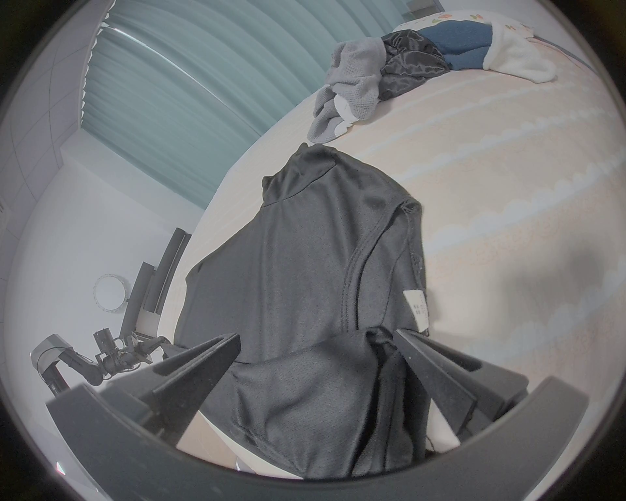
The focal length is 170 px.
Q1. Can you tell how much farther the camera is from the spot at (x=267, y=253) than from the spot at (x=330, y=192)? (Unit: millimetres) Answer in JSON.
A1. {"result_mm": 30}

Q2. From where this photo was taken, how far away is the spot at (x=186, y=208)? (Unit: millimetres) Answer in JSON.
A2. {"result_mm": 2135}

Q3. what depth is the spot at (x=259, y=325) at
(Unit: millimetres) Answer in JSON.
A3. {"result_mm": 174}

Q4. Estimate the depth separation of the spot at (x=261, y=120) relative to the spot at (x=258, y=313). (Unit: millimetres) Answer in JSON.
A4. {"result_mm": 1054}

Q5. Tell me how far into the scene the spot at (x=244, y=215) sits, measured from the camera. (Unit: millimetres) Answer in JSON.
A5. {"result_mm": 381}

